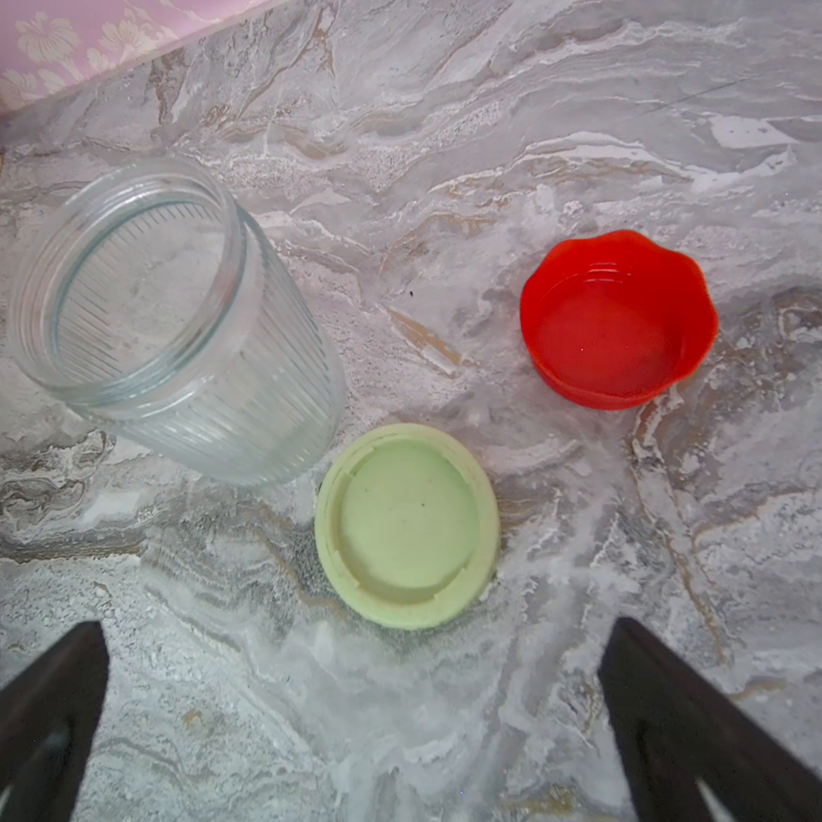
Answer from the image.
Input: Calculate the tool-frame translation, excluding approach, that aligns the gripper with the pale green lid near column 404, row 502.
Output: 0.024 m to the right and 0.066 m down
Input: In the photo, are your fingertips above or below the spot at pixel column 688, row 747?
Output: above
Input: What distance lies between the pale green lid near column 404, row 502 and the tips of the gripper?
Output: 0.134 m
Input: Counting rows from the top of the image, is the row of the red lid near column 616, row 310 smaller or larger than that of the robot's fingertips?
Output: smaller
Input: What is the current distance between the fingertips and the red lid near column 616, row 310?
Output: 0.200 m
